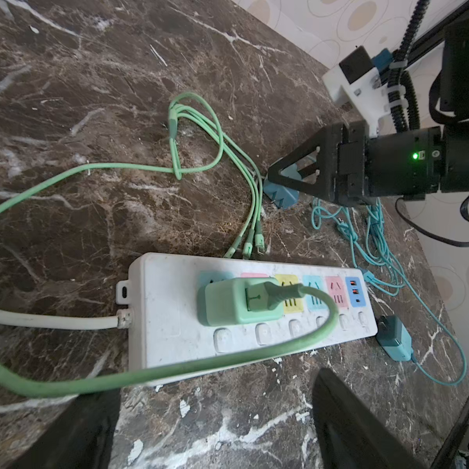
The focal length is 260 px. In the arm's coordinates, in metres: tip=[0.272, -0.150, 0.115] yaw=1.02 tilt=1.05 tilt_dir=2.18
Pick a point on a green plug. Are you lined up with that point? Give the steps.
Green plug: at (233, 301)
Where the gripper would land if lowered vertically: (137, 377)
Offset right in the picture ≈ 0.037 m
Offset up in the picture ≈ 0.037 m
Picture right, in the arm's axes = (cos(yaw), sin(yaw)) = (cos(1.02), sin(1.02)) = (0.523, 0.852)
Picture up, in the arm's axes = (-sin(yaw), cos(yaw)) = (-0.852, 0.523)
Move = offset right × picture right + offset up × picture up = 0.037 × (0.523, 0.852) + 0.037 × (-0.852, 0.523) = (-0.012, 0.051) m
New position = tip + move = (0.272, -0.150) + (-0.012, 0.051) = (0.260, -0.099) m
Distance to move = √((-0.012)² + 0.051²) = 0.052 m
Lined up (within 0.02 m)? 0.052 ≥ 0.02, so no
